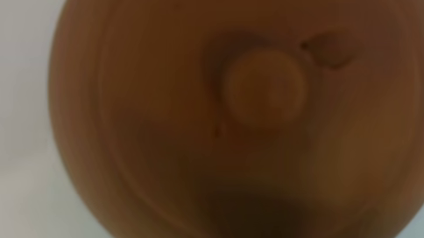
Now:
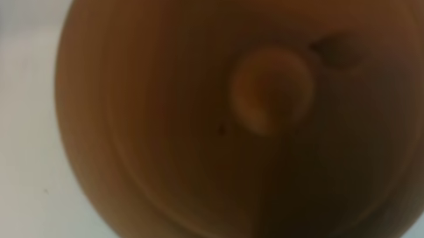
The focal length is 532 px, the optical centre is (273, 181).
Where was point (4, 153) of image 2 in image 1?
out of view
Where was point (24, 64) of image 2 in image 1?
out of view
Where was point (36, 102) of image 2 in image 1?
out of view
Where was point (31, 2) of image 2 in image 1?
out of view
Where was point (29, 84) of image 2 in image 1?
out of view
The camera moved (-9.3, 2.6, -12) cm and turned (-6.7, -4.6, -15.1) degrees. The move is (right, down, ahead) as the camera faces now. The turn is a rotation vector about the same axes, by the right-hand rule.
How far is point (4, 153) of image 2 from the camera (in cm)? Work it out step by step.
Same point in image 1: out of view, so can't triangulate
Estimated depth ≈ 25.4 cm
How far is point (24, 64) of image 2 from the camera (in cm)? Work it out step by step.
Same point in image 1: out of view, so can't triangulate
Estimated depth ≈ 21.2 cm
